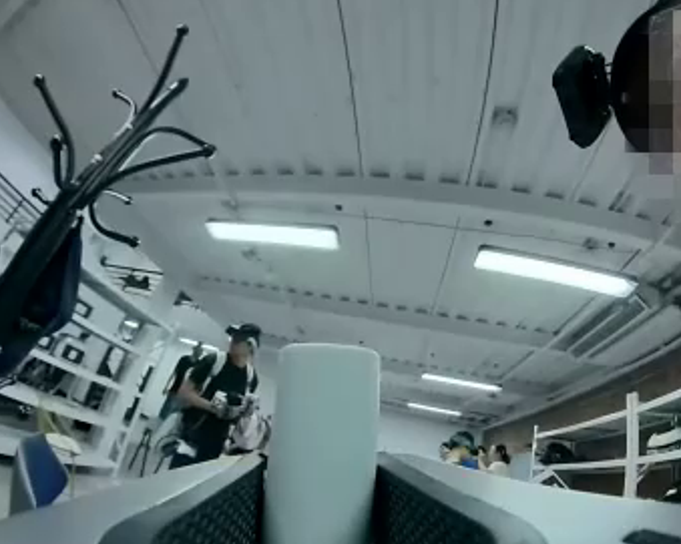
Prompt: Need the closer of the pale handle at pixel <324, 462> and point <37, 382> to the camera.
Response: the pale handle at pixel <324, 462>

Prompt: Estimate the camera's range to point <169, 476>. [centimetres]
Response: 7 centimetres

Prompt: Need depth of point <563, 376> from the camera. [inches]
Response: 150 inches

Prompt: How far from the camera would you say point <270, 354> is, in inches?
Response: 179 inches

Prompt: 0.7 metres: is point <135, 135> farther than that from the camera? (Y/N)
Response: N

